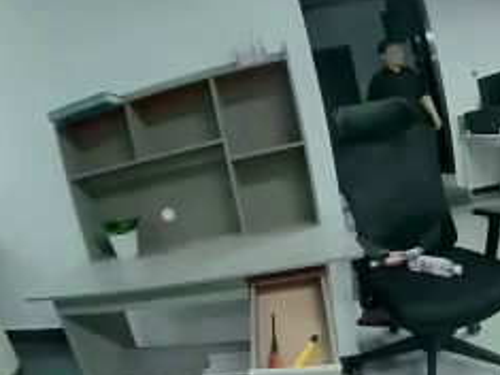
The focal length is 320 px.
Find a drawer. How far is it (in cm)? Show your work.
Position in the image: (290, 305)
Edges: (252, 333), (332, 333)
Apparent size = 332 - 252 = 80 px
Physical size ≈ 20.4 cm
Depth = focal length · physical size / apparent size = 320 · 20.4 / 80 = 81.6 cm
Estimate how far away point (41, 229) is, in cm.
135.0
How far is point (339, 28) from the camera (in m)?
3.338
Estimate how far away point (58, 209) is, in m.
1.315
